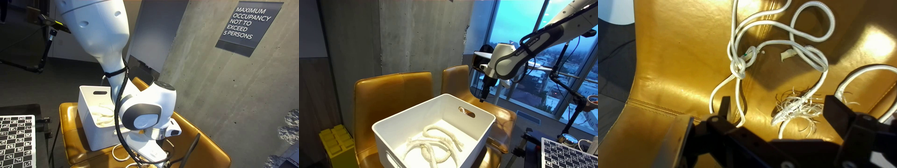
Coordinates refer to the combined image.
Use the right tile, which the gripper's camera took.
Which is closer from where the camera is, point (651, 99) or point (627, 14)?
point (651, 99)

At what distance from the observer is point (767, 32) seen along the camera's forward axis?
0.27 m

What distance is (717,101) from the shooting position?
33.5cm

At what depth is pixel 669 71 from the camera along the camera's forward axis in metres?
0.32

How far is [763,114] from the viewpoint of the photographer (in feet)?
1.08

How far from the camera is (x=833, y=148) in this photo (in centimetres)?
8.9

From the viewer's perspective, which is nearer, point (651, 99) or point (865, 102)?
point (865, 102)

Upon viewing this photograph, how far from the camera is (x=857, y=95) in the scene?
0.28 meters

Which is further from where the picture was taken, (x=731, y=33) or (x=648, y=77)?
(x=648, y=77)

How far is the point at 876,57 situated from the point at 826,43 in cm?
7.3

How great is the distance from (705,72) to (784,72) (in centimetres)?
14.2

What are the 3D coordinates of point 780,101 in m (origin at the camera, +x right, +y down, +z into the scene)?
(0.059, 0.032, 0.312)

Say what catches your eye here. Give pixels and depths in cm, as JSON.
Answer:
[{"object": "knot", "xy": [738, 69], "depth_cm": 28.4}, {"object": "tan leather chair", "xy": [679, 69], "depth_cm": 31.7}]

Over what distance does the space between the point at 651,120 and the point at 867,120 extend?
33.1cm

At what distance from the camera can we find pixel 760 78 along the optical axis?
0.30 meters

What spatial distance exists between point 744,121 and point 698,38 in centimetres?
17.4

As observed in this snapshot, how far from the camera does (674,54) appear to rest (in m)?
0.30

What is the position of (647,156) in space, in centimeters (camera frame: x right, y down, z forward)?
(-16.4, 12.0, 28.3)
